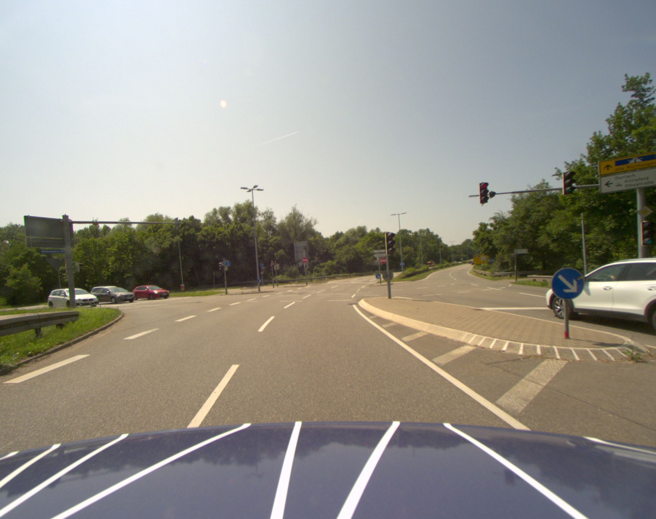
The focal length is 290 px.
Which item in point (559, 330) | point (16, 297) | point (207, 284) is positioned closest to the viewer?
point (559, 330)

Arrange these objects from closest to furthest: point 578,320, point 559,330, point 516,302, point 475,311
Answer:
point 559,330
point 578,320
point 475,311
point 516,302

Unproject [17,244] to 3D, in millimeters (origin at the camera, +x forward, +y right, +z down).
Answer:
(57537, -69284, -3543)

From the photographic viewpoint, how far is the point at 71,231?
51.1 ft

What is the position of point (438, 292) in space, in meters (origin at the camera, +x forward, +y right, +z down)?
(19.98, 7.14, 2.23)

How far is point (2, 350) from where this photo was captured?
17.1 ft

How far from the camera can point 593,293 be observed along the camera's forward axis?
8.05m

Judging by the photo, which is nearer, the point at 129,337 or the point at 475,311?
the point at 129,337

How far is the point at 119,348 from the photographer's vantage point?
626cm

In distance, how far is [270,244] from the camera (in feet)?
194

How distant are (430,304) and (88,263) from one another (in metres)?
54.2

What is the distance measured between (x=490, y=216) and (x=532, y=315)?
110 ft

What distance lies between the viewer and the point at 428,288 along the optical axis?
2380 centimetres

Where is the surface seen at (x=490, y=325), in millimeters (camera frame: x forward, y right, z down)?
(7916, 4145, 1722)

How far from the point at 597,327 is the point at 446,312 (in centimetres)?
363

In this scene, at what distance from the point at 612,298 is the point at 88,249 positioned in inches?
2418

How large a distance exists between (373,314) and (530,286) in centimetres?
1848

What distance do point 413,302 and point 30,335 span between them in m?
13.4

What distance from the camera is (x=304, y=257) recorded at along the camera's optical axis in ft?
133

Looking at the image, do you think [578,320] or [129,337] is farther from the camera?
[578,320]

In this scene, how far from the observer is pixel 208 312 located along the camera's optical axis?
13.3 metres

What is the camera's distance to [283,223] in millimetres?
67231

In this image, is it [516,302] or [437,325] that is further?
[516,302]
